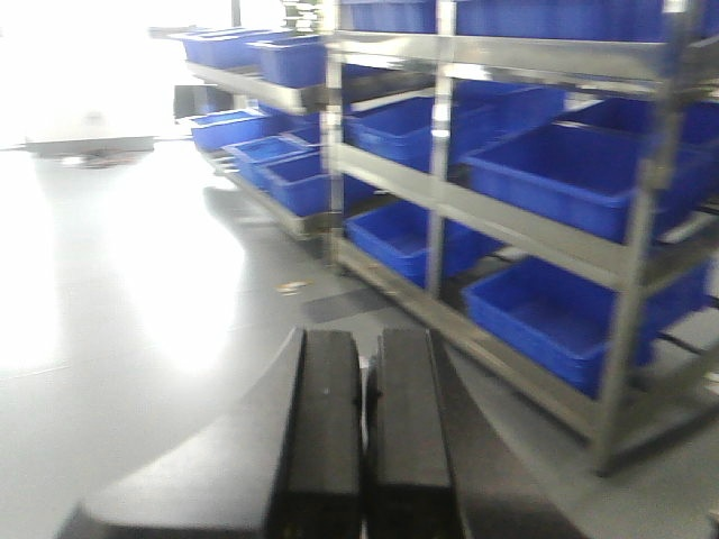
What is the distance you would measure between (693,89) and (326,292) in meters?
1.452

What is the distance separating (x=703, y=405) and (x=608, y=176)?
72.5 centimetres

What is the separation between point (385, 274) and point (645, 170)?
107.7cm

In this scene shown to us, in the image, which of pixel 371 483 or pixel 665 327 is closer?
pixel 371 483

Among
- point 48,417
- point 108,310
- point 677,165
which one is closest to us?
point 677,165

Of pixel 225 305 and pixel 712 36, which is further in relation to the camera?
pixel 225 305

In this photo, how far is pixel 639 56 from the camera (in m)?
1.071

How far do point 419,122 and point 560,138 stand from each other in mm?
728

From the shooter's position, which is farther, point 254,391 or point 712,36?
point 712,36

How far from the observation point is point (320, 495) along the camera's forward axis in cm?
7.3

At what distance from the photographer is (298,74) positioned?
2.207 meters

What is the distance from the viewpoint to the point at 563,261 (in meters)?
1.347

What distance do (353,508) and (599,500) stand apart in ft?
4.753

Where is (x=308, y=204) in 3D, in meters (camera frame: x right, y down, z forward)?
(-0.170, -0.164, 2.413)

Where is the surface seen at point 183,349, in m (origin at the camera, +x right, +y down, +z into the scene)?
(-0.533, 0.351, 1.810)

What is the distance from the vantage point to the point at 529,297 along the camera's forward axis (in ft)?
6.036

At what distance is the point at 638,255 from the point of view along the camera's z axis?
3.855 feet

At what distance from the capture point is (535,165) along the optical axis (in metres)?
1.668

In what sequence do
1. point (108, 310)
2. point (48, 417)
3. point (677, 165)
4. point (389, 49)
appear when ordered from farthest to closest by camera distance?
point (108, 310)
point (389, 49)
point (48, 417)
point (677, 165)

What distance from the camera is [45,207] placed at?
10.348ft

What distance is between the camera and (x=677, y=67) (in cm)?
102.4

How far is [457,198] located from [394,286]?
50.5cm

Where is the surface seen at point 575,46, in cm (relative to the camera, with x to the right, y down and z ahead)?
(48.1, -41.3, 117.7)
